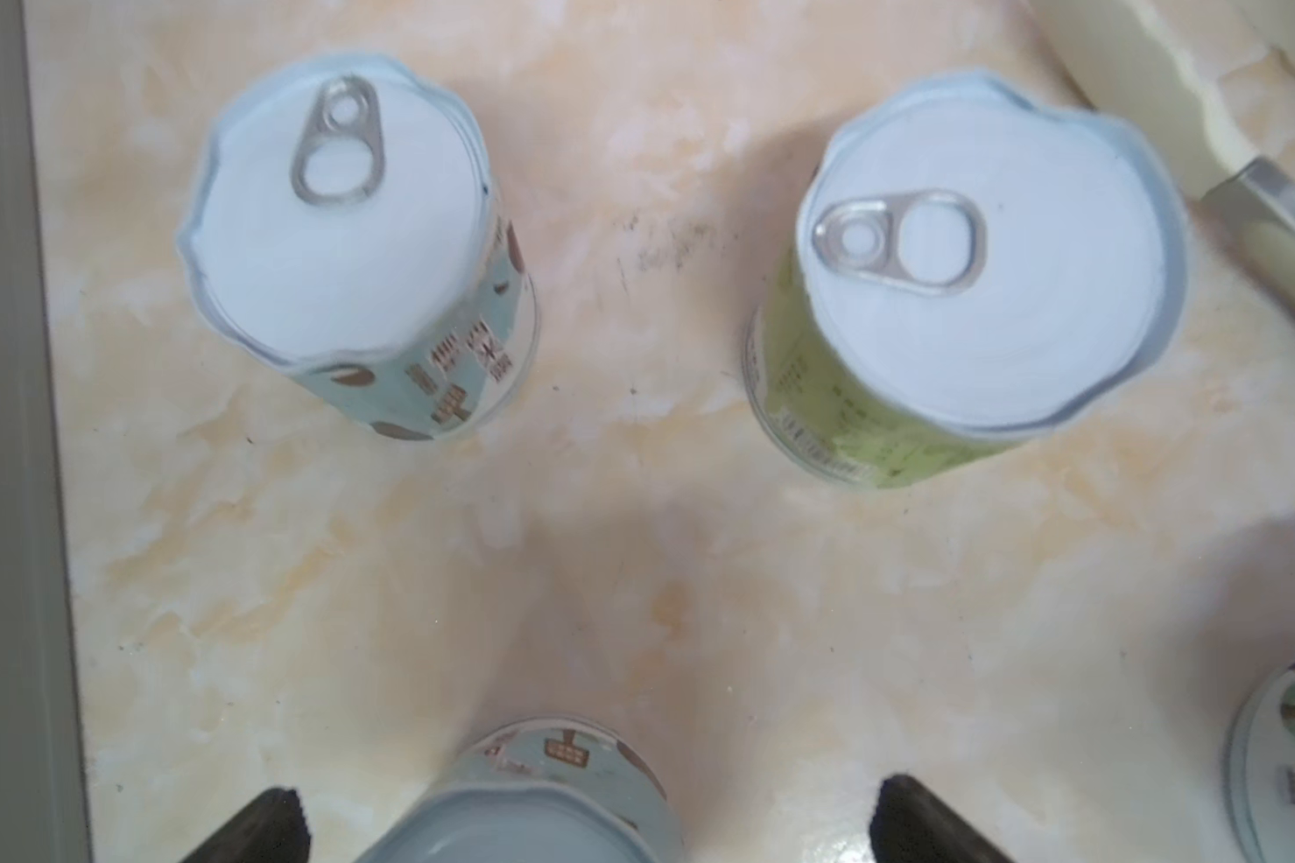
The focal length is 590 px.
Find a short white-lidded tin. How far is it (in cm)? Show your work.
Pixel: (350, 252)
Endpoints: (291, 376), (462, 101)
Span in pixels = √((462 − 291)² + (376 − 101)²) = 324 px
True span ≈ 7.2 cm
Distance = focal length × true span ÷ span in pixels = 590 × 7.2 ÷ 324 = 13.1 cm
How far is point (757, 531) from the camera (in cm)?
17.3
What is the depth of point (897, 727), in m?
0.16
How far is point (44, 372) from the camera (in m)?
0.20
